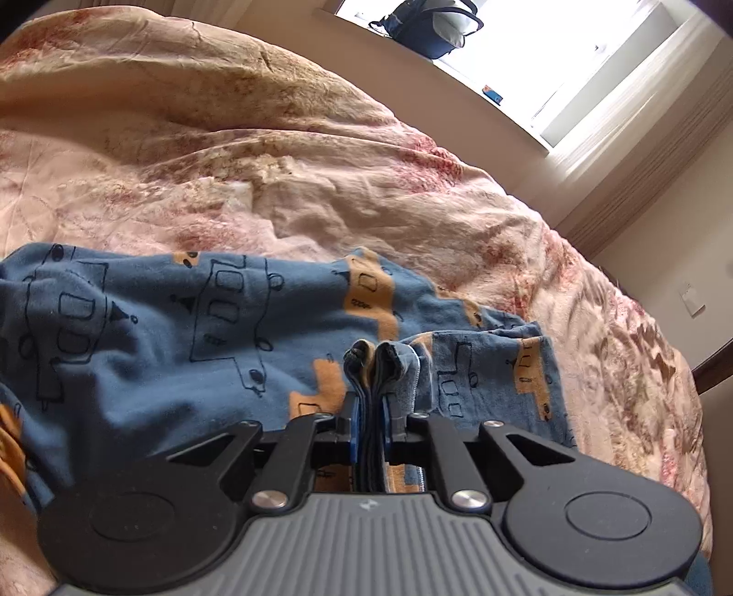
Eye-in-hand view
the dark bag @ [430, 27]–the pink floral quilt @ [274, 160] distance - 150.7 cm
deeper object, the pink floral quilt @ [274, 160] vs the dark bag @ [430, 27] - the dark bag
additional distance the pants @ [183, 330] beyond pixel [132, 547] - 11.1 cm
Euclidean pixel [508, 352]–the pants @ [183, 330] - 24.7 cm
